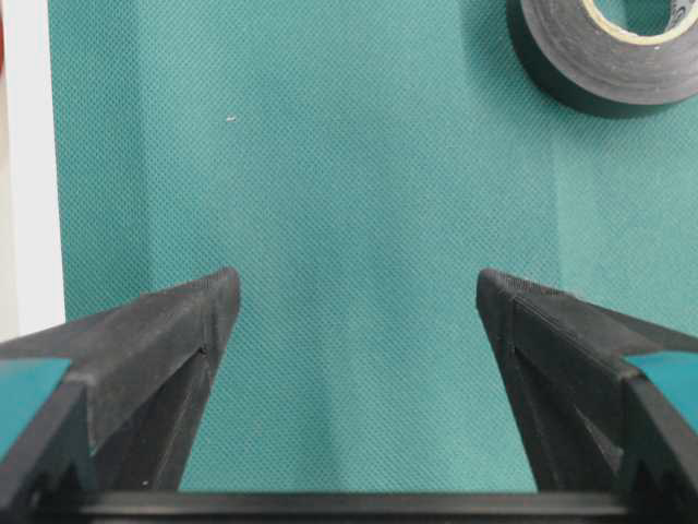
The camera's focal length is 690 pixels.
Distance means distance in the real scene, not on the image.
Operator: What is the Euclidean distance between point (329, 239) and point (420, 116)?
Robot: about 46 mm
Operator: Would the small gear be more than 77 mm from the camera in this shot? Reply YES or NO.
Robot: no small gear in view
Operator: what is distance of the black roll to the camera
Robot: about 191 mm
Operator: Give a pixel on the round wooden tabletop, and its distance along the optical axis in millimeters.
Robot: can't see any round wooden tabletop
